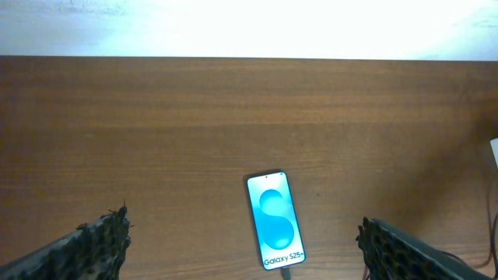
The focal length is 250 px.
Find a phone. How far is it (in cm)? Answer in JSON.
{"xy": [268, 189], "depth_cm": 45.7}
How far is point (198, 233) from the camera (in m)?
0.433
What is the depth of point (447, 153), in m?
0.523
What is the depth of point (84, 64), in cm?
49.4
